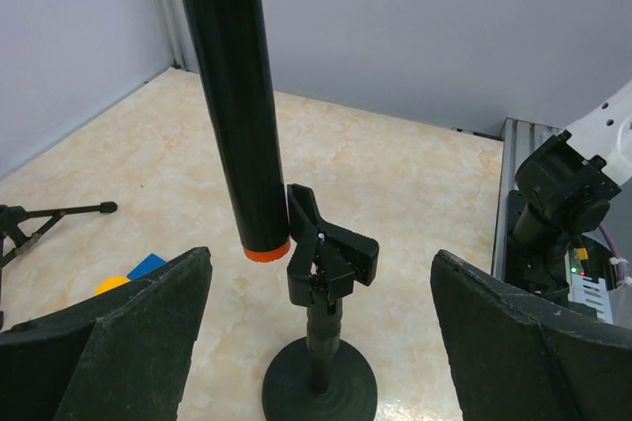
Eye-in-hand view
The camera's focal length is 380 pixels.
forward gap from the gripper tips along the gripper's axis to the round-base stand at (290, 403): 0.008 m
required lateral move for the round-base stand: left
